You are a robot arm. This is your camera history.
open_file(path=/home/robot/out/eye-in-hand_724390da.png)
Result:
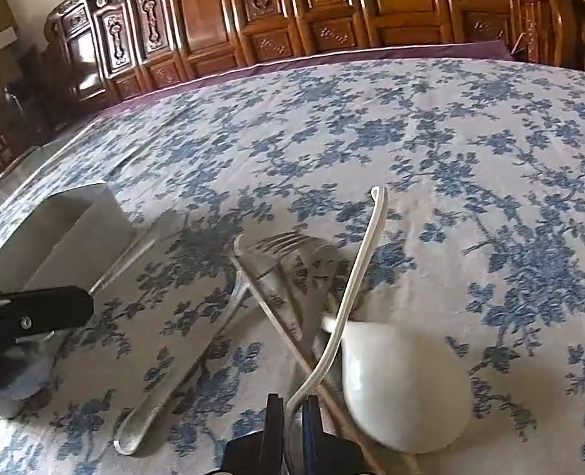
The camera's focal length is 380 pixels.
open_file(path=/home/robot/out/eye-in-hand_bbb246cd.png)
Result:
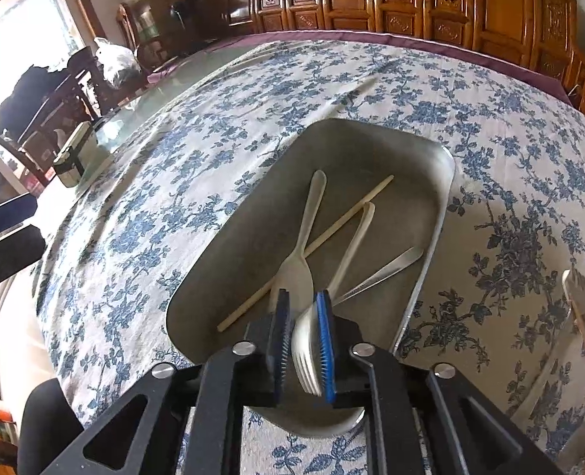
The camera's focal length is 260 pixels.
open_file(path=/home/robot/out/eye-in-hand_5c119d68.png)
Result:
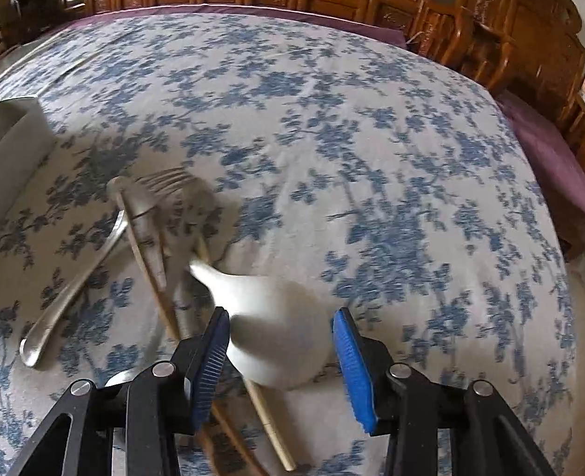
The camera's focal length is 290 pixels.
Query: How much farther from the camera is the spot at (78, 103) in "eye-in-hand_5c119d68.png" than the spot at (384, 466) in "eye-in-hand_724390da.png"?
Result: 10.6 cm.
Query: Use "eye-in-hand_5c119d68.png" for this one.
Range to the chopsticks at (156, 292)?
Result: 14.1 cm.
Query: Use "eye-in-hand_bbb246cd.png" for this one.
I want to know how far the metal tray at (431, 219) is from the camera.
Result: 19.2 cm.
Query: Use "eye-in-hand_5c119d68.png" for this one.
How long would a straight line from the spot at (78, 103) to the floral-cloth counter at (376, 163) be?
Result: 33.3 cm.
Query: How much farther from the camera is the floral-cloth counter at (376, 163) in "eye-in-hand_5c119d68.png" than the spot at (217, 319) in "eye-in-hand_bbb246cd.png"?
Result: 5.1 cm.
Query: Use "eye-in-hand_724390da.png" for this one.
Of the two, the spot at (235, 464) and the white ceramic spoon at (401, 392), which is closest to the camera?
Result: The spot at (235, 464).
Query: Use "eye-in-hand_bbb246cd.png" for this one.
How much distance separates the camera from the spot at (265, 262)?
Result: 20.3 cm.
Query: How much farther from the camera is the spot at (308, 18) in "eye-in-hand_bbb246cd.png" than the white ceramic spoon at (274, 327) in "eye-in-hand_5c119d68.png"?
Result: 85.6 cm.
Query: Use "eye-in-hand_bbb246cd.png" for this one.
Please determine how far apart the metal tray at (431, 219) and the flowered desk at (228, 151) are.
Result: 23.8 cm.
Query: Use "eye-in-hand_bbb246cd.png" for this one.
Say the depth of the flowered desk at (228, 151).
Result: 30.2 cm.
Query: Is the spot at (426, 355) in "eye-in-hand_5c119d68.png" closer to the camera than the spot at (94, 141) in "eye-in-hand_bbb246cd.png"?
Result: Yes.
